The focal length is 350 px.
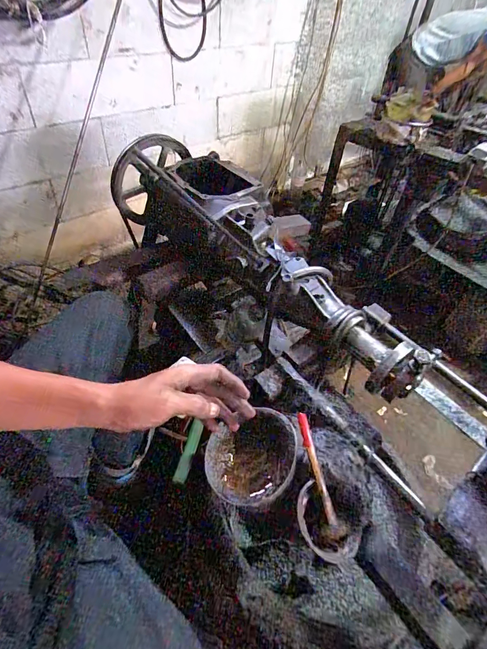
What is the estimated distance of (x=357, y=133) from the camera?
52.86 inches

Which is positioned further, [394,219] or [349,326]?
[394,219]

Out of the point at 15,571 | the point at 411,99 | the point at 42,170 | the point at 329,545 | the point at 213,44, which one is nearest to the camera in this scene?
the point at 15,571

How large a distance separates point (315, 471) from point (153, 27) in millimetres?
1658

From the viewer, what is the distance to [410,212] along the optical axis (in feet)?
5.16

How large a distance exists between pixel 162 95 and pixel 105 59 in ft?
0.92

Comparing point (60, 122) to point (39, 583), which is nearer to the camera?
point (39, 583)

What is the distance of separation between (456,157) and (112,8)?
1.34 metres

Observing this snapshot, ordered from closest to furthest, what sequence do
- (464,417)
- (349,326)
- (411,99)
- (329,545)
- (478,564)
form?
(478,564), (329,545), (349,326), (464,417), (411,99)

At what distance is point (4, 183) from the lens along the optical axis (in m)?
1.26

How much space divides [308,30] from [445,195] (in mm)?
1056

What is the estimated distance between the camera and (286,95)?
1730 mm

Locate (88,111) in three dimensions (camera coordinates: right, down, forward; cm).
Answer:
(-61.7, -85.1, 126.5)

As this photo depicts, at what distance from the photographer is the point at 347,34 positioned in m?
1.71

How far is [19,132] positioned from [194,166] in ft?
3.01

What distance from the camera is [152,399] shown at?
350 millimetres

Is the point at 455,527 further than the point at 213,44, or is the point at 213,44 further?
the point at 213,44

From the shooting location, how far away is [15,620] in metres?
0.34

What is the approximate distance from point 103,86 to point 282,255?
4.112ft

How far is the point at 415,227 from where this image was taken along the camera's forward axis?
155.4 centimetres

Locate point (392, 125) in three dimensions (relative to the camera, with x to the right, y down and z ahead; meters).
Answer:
(0.538, -0.727, 1.200)

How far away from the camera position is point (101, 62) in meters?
1.19

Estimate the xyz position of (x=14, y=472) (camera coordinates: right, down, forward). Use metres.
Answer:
(-0.247, 0.155, 0.386)
